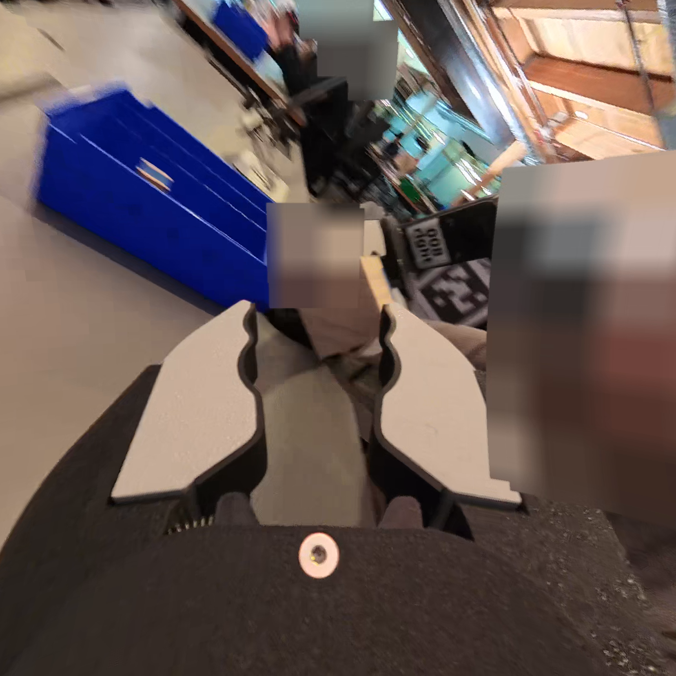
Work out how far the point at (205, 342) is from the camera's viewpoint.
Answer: 9.9cm, roughly.
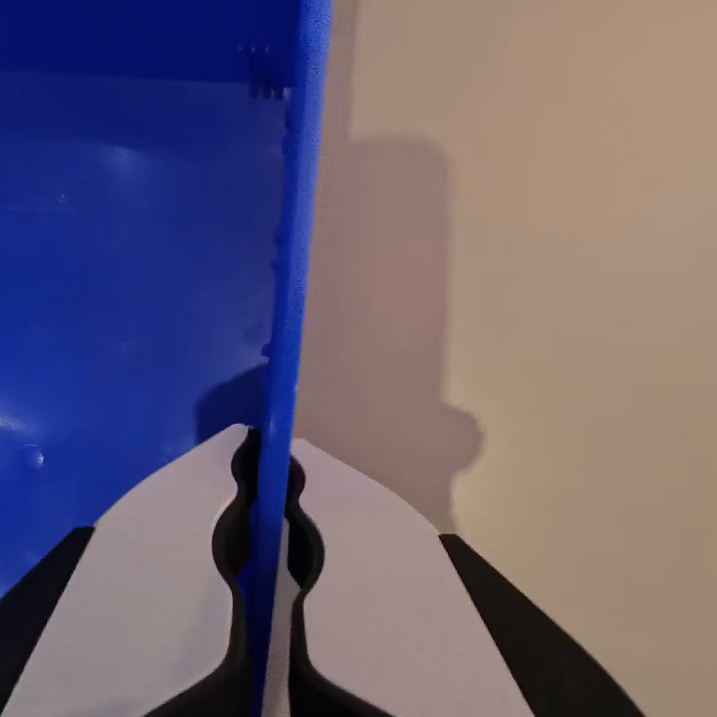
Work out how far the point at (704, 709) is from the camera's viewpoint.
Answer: 19.4cm, roughly.
